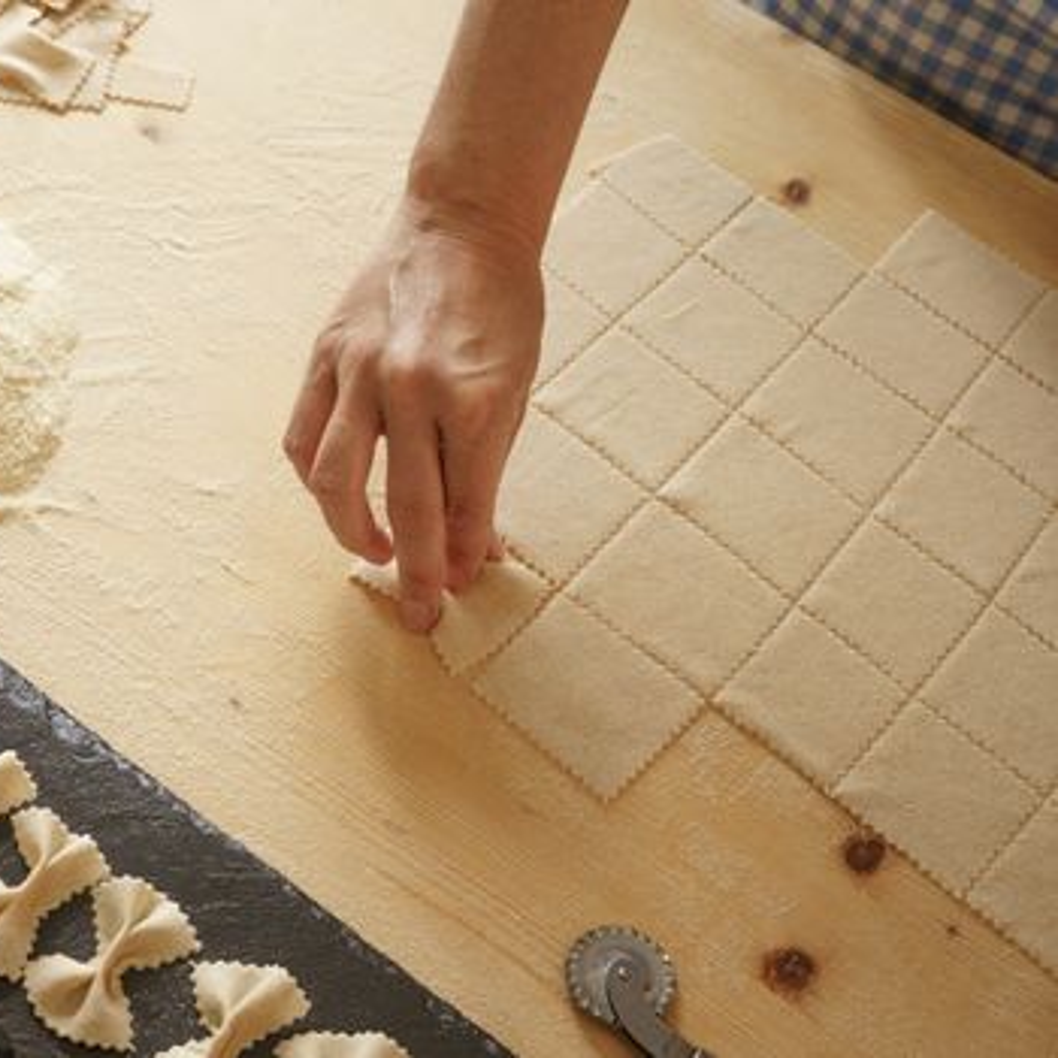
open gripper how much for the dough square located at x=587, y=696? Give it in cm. 6.7 cm
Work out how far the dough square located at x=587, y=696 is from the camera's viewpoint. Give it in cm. 85.1 cm
